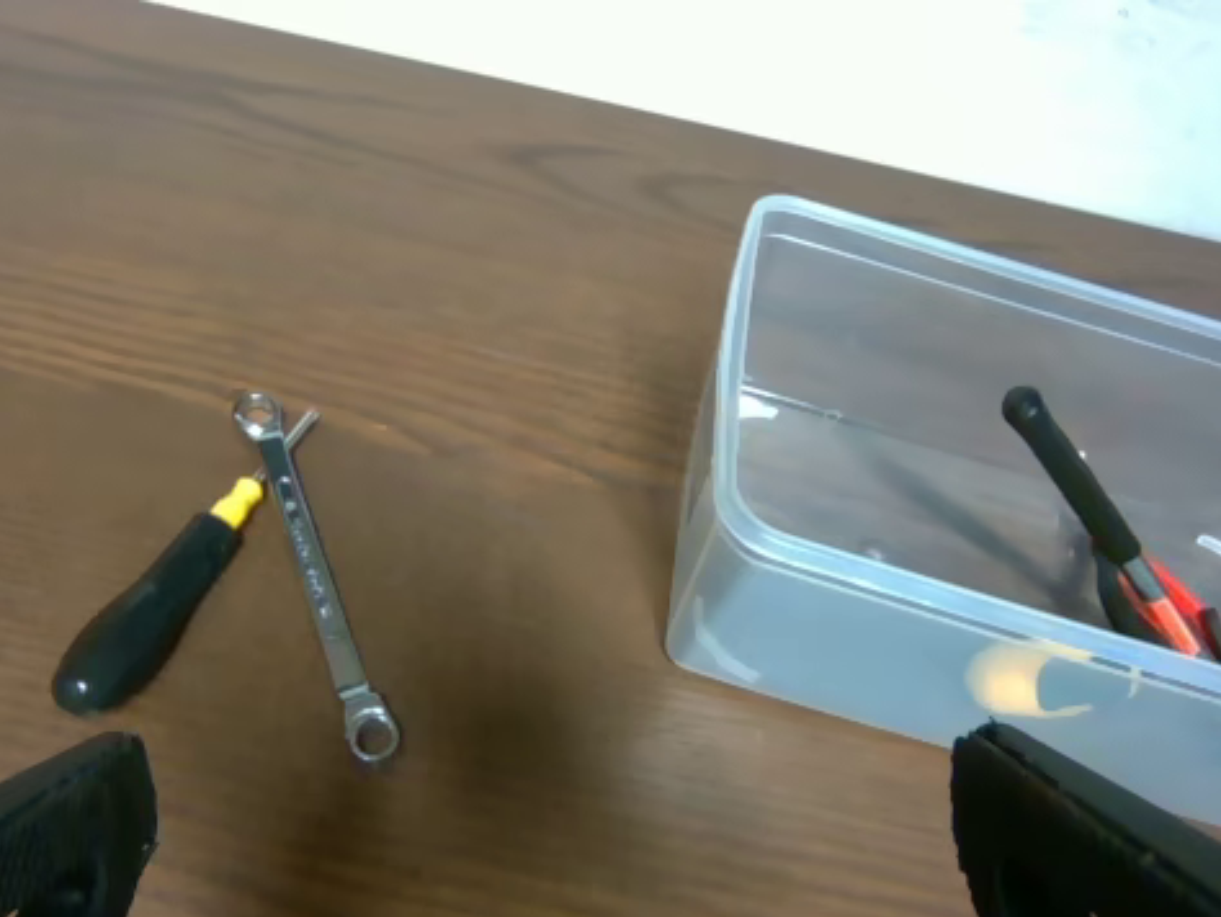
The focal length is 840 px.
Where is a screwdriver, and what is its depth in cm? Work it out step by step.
Pixel: (119, 652)
Opposite edges: (68, 710), (265, 482)
Apparent span = √((265 - 68)² + (710 - 482)²) = 301 px
Physical span ≈ 10.4 cm
Depth = focal length · physical span / apparent span = 840 · 10.4 / 301 = 29.0 cm
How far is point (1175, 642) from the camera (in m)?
0.322
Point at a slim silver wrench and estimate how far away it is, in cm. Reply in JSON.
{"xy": [372, 725], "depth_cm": 27.6}
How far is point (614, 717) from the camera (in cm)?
29.4
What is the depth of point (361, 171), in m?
0.504
